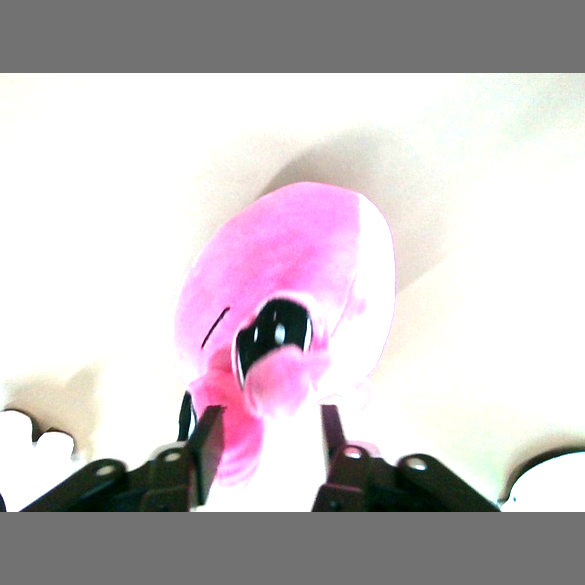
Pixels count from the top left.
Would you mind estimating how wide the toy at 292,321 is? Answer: I'd say 15.9 centimeters.
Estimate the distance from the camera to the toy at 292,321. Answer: About 15.4 centimeters from the camera.
